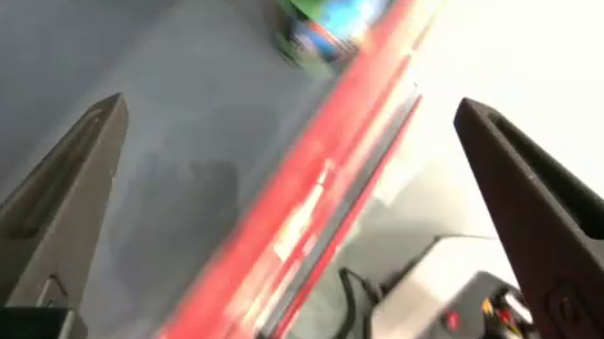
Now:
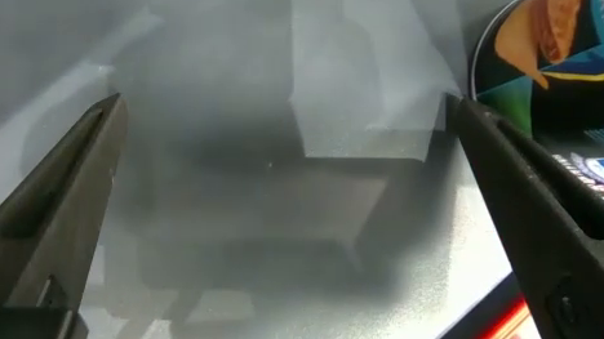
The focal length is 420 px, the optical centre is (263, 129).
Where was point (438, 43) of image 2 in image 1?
[263, 33]
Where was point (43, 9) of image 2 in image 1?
[98, 61]
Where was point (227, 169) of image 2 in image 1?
[187, 98]
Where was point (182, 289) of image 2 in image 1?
[177, 146]
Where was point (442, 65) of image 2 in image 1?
[267, 41]
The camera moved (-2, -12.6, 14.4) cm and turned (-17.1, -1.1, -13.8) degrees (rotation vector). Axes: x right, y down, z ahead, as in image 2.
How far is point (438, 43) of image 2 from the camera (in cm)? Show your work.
Match in image 1: (263, 33)
Lens distortion: small
Corrected for the turn = (263, 33) rotated by (17.1, 1.1, 13.8) degrees = (314, -108)
Disparity in y = -108 - 43 = -151 px
Pixels from centre = -108 - 129 = -237 px
Depth = (focal length × move down - pixels from centre × move ahead) / disparity = (420 × (-12.6) - (-237) × 14.4) / (-151) = (-5292 - (-3412.8)) / (-151) = -1879.2 / (-151) = 12.4 cm
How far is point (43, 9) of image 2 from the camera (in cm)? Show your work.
Match in image 1: (98, 61)
Lens distortion: small
Corrected for the turn = (98, 61) rotated by (17.1, 1.1, 13.8) degrees = (128, -119)
Disparity in y = -119 - 9 = -128 px
Pixels from centre = -119 - 129 = -248 px
Depth = (focal length × move down - pixels from centre × move ahead) / disparity = (420 × (-12.6) - (-248) × 14.4) / (-128) = (-5292 - (-3571.2)) / (-128) = -1720.8 / (-128) = 13.4 cm
